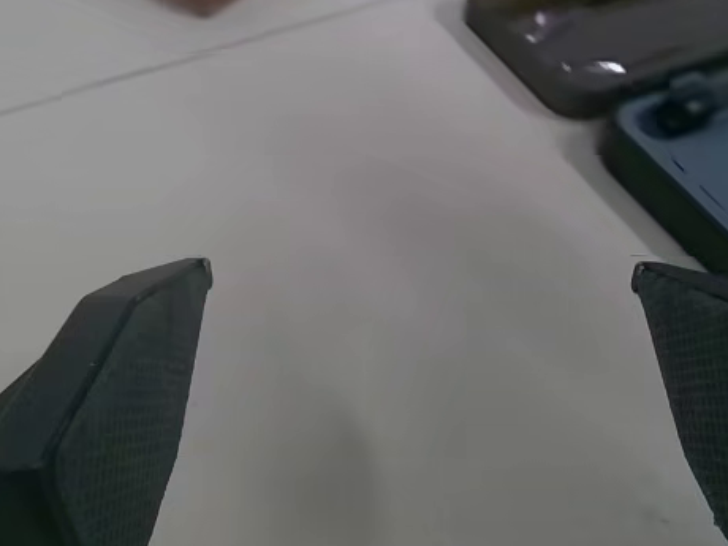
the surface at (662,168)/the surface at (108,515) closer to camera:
the surface at (108,515)
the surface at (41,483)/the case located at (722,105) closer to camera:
the surface at (41,483)
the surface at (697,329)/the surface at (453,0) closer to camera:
the surface at (697,329)
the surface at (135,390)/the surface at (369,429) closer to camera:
the surface at (135,390)
